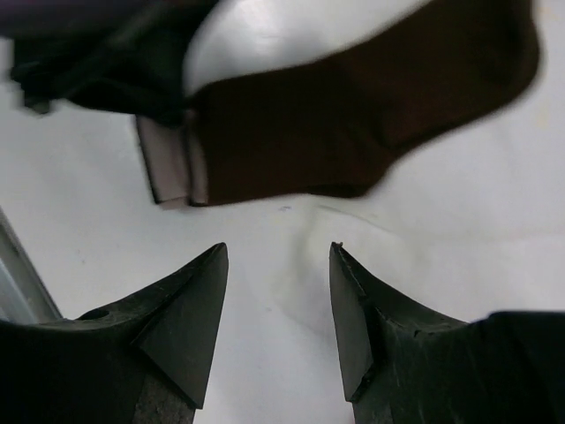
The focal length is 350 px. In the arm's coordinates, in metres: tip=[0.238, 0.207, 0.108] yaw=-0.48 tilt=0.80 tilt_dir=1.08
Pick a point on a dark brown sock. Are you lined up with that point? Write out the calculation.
Dark brown sock: at (322, 127)
Spot straight below the gripper: (281, 226)
Offset right in the picture ≈ 0.027 m
Offset up in the picture ≈ 0.067 m
Picture right, in the arm's axes = (cos(yaw), sin(yaw)) = (cos(-0.48), sin(-0.48)) = (0.887, -0.462)
Picture up, in the arm's axes = (-sin(yaw), cos(yaw)) = (0.462, 0.887)
Move = offset right · picture right + offset up · picture up = 0.027 · (0.887, -0.462) + 0.067 · (0.462, 0.887) = (0.055, 0.047) m
New position = tip + move = (0.238, 0.207) + (0.055, 0.047) = (0.293, 0.254) m
Distance to move = √(0.055² + 0.047²) = 0.072 m
Lined up (within 0.02 m)? 0.072 ≥ 0.02, so no
